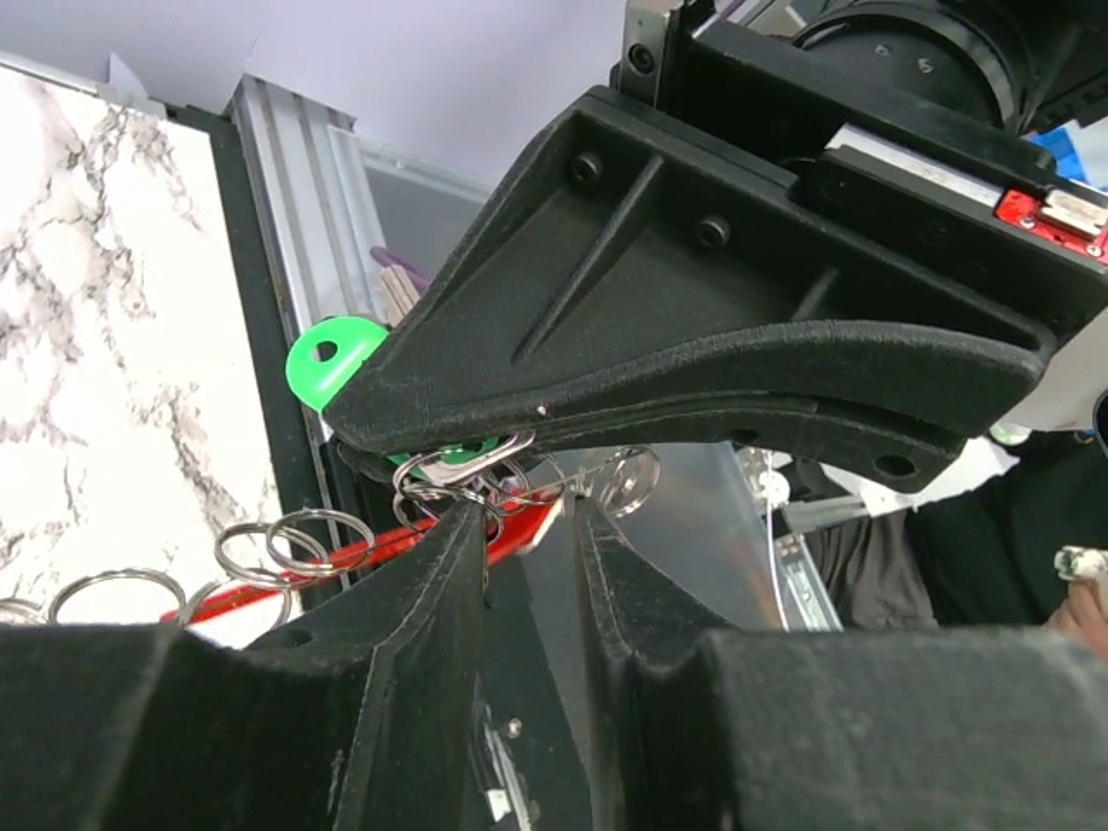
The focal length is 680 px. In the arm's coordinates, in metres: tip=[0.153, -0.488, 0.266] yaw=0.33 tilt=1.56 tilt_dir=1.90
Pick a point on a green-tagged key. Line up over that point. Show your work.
Green-tagged key: at (333, 350)
Where the gripper would land: (529, 509)
Offset right in the picture ≈ -0.049 m
Offset up in the picture ≈ 0.019 m
Picture right, in the arm's axes = (cos(yaw), sin(yaw)) = (cos(0.33), sin(0.33)) = (0.946, 0.324)
Picture up, in the arm's axes = (-sin(yaw), cos(yaw)) = (-0.324, 0.946)
Move = offset right × picture right + offset up × picture up = -0.049 × (0.946, 0.324) + 0.019 × (-0.324, 0.946) = (-0.053, 0.002) m
Goal = tip + move = (0.153, -0.488) + (-0.053, 0.002) = (0.100, -0.486) m
Distance to move = √((-0.053)² + 0.002²) = 0.053 m
Lined up to begin with (within 0.02 m)? 0.053 ≥ 0.02, so no
